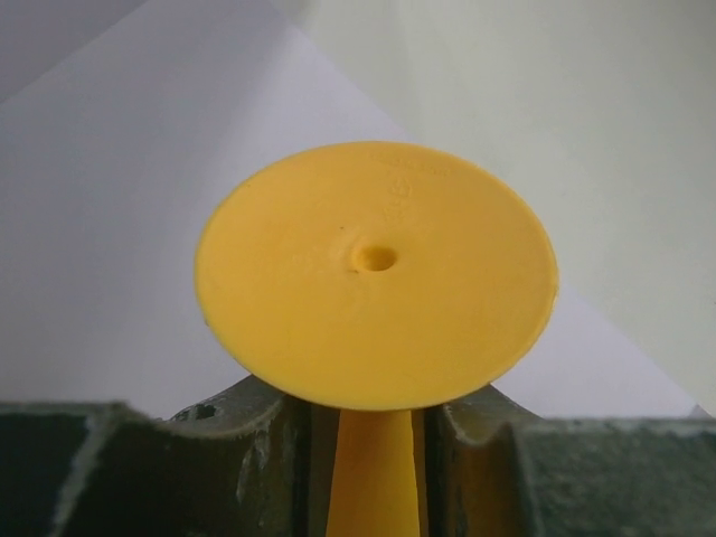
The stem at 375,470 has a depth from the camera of 11.2 cm.
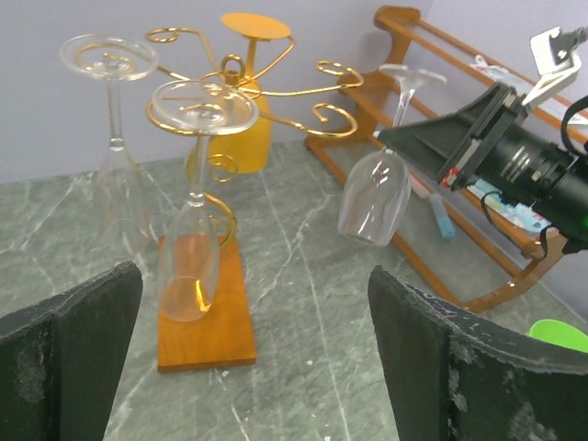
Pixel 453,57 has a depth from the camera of 64.6 cm.
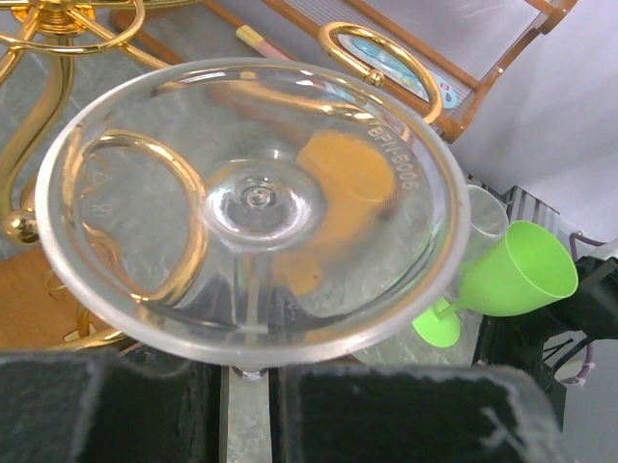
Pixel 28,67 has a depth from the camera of 49.6 cm.
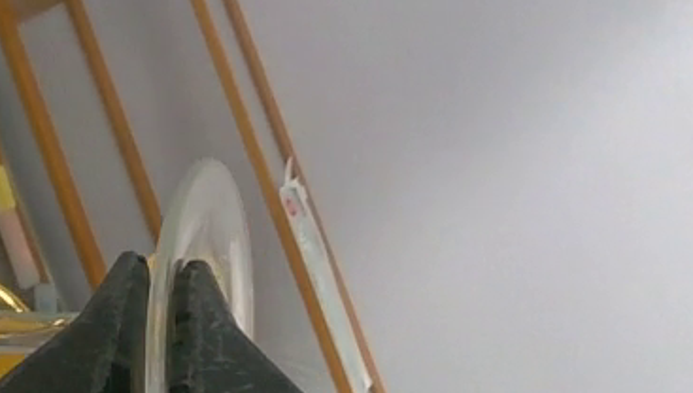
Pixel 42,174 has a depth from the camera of 74.1 cm.
